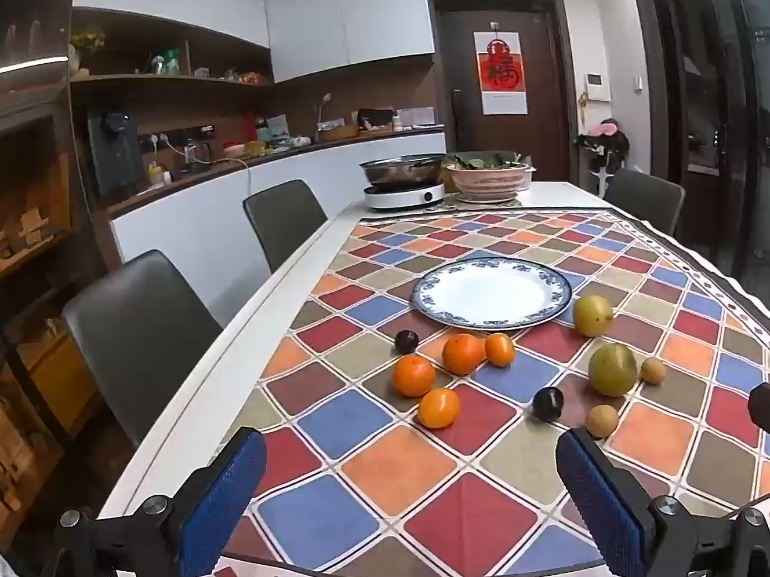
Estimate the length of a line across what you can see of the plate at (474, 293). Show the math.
Physical size ~ 21.7 cm
Opposite edges: (412, 293), (571, 293)
Apparent size = 571 - 412 = 159 px
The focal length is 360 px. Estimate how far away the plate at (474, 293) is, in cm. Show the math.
Distance = focal length * physical size / apparent size = 360 * 21.7 / 159 = 49.1 cm
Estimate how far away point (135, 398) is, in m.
0.604
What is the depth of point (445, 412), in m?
0.282
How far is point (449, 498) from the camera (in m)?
0.233
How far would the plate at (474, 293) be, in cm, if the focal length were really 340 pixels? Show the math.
Distance = focal length * physical size / apparent size = 340 * 21.7 / 159 = 46.4 cm
